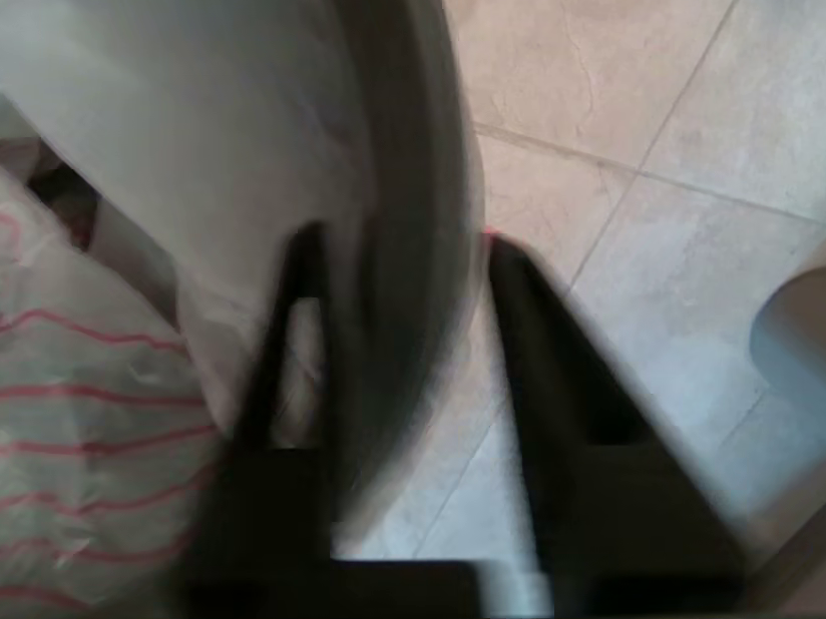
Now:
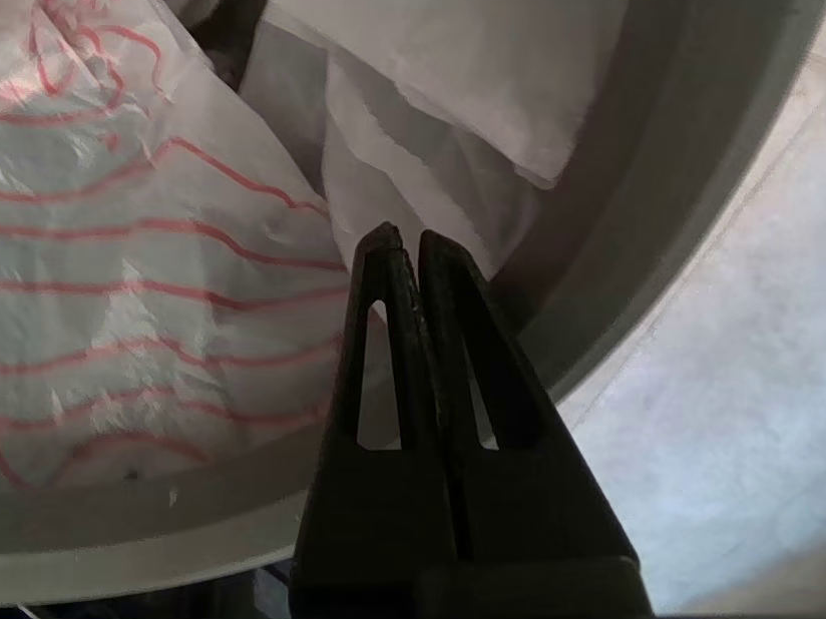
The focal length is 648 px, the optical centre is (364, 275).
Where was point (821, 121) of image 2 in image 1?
[623, 212]
